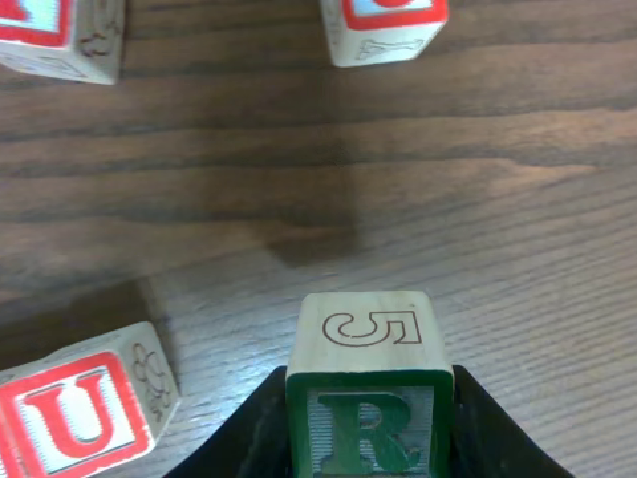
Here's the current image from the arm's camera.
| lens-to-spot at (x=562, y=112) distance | 152 mm. |
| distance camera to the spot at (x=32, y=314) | 143 mm. |
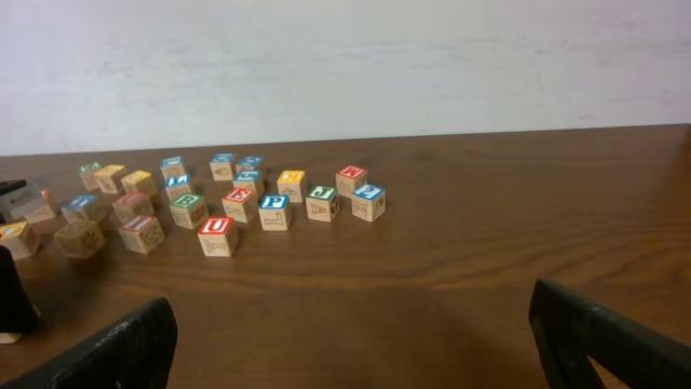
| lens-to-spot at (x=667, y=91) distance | 566 mm. |
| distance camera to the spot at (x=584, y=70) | 553 mm. |
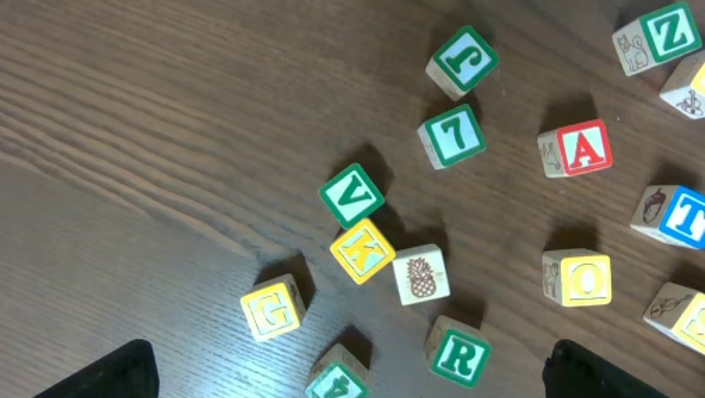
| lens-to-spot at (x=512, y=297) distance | 306 mm. |
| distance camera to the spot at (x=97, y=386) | 74 mm. |
